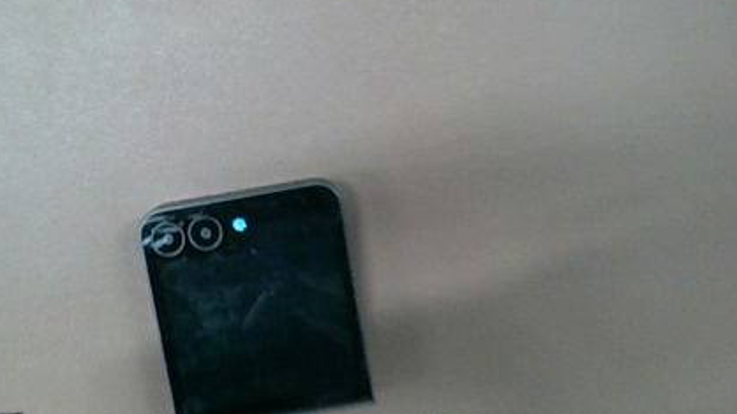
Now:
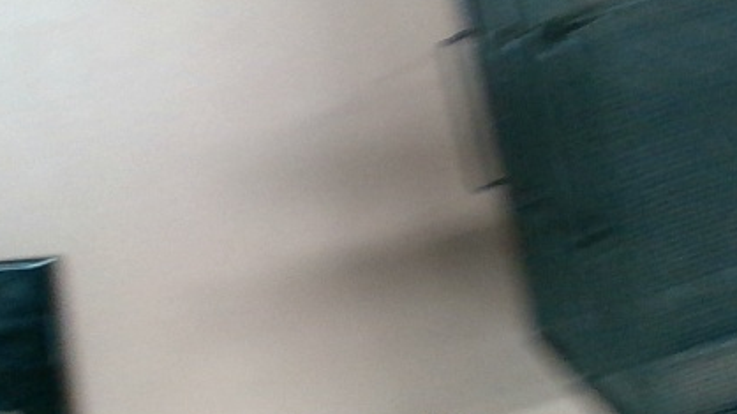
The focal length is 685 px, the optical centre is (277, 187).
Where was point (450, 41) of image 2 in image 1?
out of view
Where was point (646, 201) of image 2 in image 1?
out of view
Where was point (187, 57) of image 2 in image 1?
out of view
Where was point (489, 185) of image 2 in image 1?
out of view
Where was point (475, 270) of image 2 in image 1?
out of view
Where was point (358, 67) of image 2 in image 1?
out of view
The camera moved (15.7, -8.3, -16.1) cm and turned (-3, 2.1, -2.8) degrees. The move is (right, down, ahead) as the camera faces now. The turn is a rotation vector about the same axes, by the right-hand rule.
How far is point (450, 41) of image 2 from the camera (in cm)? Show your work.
Same point in image 1: out of view, so can't triangulate
Depth ≈ 38.9 cm
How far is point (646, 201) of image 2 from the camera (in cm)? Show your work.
Same point in image 1: out of view, so can't triangulate
Depth ≈ 40.2 cm
